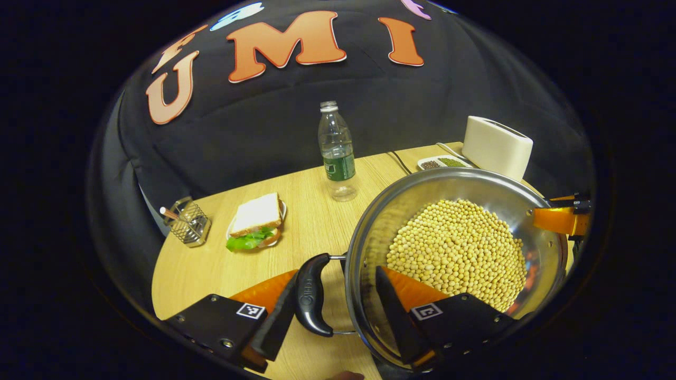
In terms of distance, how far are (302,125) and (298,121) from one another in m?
0.020

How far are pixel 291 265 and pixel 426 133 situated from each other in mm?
567

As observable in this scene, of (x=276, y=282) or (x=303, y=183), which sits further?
(x=303, y=183)

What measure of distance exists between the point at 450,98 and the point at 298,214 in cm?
60.4

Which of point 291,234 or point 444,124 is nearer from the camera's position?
point 291,234

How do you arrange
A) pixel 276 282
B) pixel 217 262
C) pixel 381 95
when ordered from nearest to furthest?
pixel 276 282, pixel 217 262, pixel 381 95

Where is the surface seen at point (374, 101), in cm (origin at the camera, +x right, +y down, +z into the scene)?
(10.7, -29.9, 41.5)

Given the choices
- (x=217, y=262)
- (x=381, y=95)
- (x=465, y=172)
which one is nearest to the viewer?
(x=465, y=172)

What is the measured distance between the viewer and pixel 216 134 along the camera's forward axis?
0.427 meters

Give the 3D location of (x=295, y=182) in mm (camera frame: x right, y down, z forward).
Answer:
(-112, -30, 445)

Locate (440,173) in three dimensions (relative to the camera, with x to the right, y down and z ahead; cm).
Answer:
(13.7, -2.8, 19.3)

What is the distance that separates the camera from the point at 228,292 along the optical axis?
20.1cm

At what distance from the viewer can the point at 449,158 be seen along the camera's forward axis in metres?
0.404

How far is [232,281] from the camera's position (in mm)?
219

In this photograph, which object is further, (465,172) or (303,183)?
(303,183)

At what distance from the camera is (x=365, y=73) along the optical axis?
358 mm

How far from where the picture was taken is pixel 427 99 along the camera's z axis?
39.0cm

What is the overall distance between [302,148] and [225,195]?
0.305 metres

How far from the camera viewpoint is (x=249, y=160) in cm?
51.4

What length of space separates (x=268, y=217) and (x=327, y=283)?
164mm

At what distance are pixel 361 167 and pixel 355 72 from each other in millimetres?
320

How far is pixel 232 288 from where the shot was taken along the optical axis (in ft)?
0.684

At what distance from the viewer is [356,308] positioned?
90 mm
